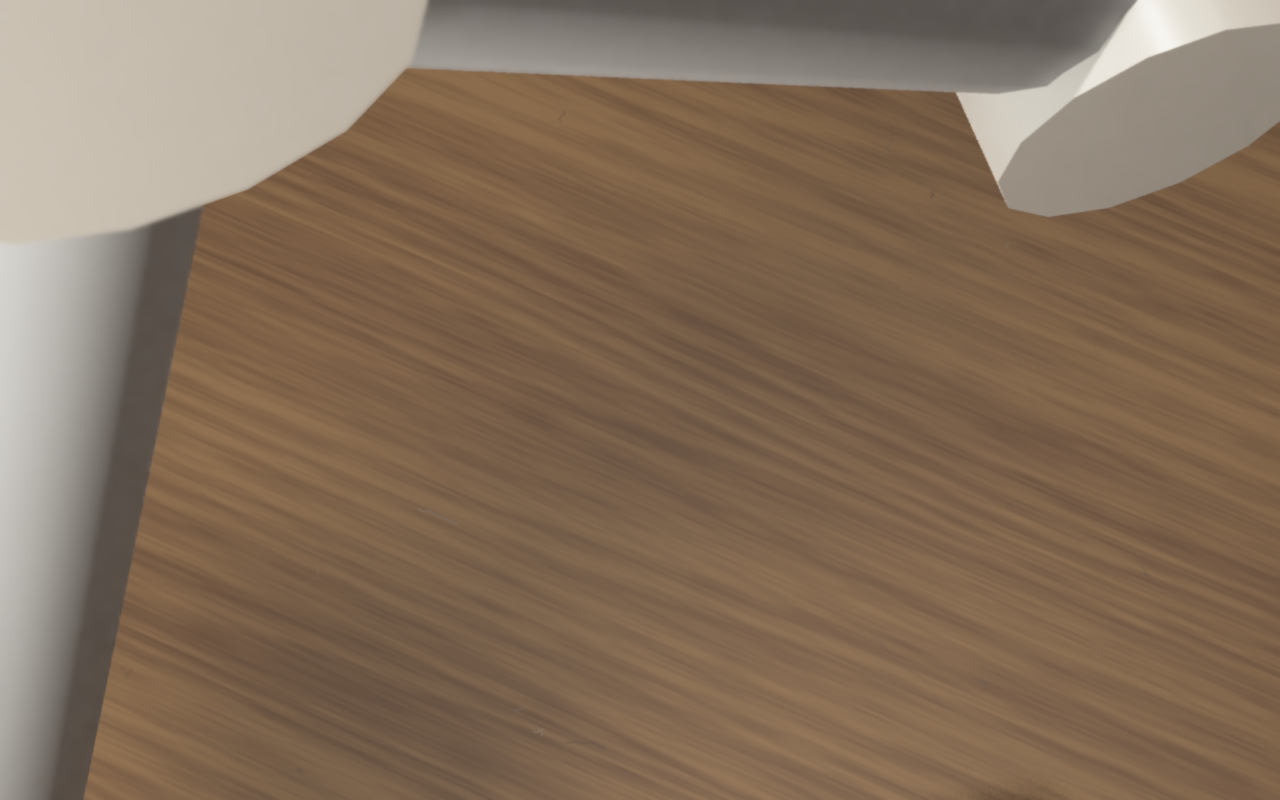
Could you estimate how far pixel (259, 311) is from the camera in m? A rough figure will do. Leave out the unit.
0.91
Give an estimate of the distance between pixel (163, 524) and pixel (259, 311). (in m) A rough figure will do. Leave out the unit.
0.06
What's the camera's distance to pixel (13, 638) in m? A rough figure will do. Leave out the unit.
0.46
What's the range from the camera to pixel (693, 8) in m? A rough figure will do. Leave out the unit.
0.40
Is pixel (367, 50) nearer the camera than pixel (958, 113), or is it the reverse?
pixel (367, 50)
